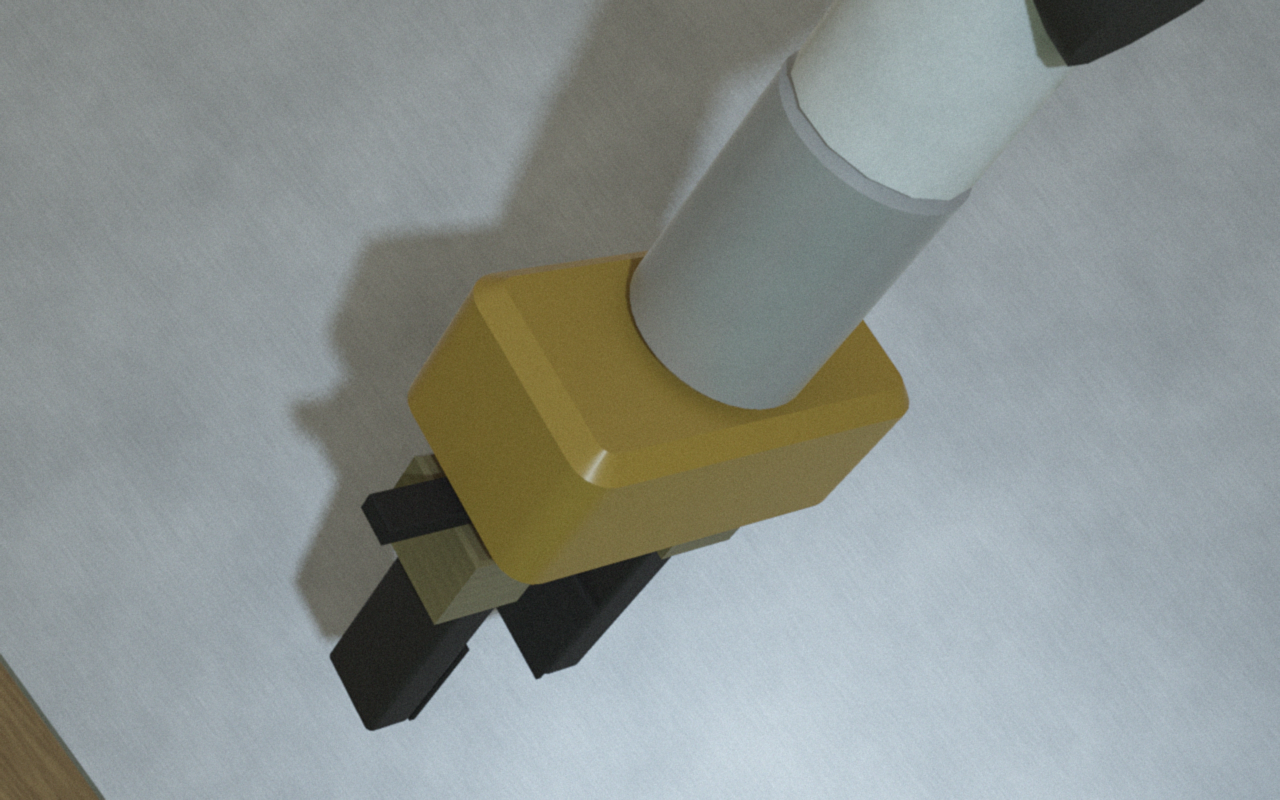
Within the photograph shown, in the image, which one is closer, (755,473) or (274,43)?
(755,473)

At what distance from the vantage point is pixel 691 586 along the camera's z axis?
2.002ft

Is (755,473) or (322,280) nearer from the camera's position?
(755,473)

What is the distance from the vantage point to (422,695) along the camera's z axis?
0.466m

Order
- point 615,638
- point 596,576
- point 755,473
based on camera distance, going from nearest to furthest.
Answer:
point 755,473 < point 596,576 < point 615,638

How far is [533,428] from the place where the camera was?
1.225 ft

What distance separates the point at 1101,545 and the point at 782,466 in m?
0.244

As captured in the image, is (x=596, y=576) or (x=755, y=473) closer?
(x=755, y=473)

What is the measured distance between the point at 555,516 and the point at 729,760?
25.0 centimetres

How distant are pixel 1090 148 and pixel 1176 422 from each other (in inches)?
3.79

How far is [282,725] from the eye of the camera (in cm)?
59.7

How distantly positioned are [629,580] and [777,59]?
23.3 cm

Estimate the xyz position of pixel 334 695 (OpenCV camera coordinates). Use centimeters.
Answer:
(-9.7, 9.3, 59.9)

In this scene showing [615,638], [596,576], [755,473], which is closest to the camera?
[755,473]

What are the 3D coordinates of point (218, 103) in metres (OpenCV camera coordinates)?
(-0.139, -0.098, 0.624)

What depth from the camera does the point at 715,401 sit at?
1.279ft

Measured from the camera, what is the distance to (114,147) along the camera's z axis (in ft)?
2.033

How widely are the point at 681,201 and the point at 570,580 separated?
0.184 meters

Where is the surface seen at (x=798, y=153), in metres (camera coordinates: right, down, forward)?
(0.029, -0.045, 0.347)

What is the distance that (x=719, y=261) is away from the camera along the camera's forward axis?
1.203 feet

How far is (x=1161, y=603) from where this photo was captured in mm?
618

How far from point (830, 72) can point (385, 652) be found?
0.192m

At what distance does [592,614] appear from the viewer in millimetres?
482
